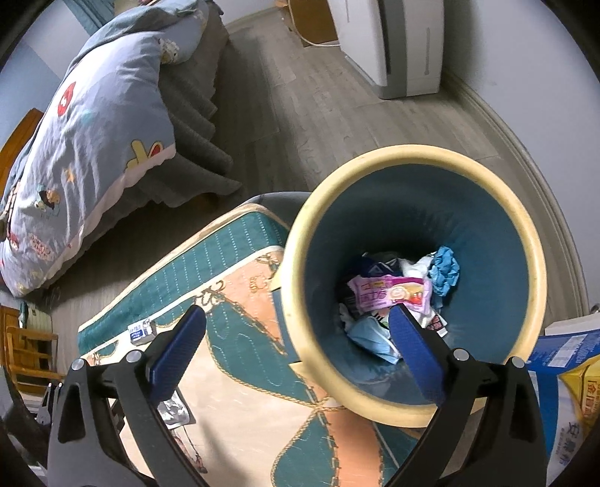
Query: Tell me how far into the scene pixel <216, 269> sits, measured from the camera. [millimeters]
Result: Maybe 247 millimeters.
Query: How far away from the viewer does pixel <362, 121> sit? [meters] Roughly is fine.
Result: Depth: 0.57 meters.
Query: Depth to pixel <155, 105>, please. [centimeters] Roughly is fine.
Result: Depth: 24 centimeters.
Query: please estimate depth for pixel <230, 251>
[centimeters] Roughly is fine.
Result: 25 centimeters, roughly.
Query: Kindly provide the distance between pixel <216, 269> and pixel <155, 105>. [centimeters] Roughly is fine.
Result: The distance is about 26 centimeters.
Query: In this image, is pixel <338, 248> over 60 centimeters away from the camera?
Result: no
